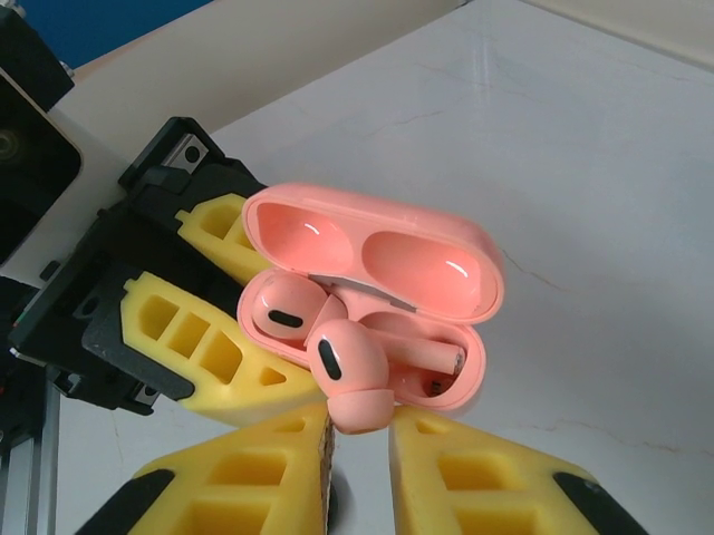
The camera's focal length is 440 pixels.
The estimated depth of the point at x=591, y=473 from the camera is 26 centimetres.
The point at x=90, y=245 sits 13 centimetres from the camera.
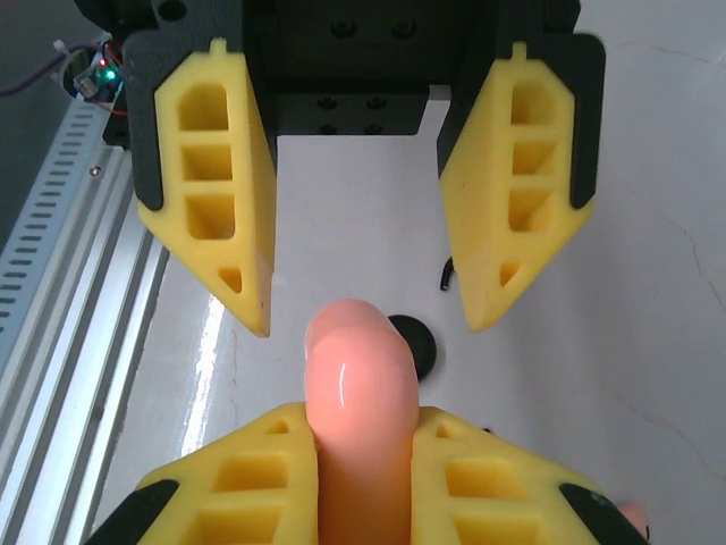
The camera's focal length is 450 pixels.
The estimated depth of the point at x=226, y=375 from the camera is 31 centimetres.
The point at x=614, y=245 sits 35 centimetres from the camera.
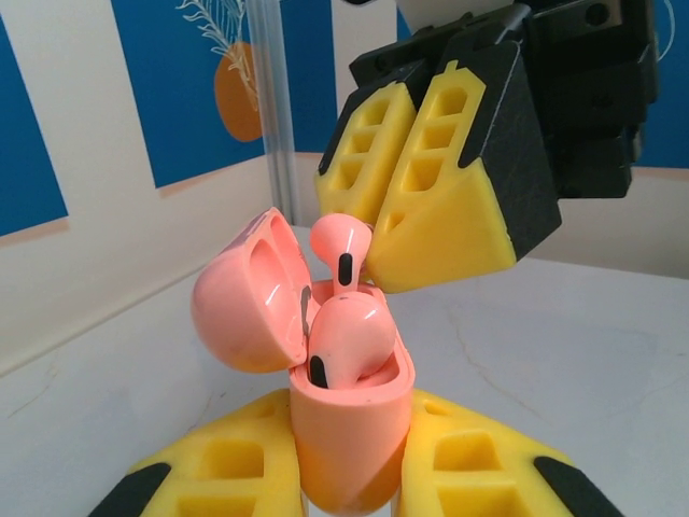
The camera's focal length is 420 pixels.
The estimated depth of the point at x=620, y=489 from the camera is 28 centimetres.
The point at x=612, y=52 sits 12 centimetres from the camera.
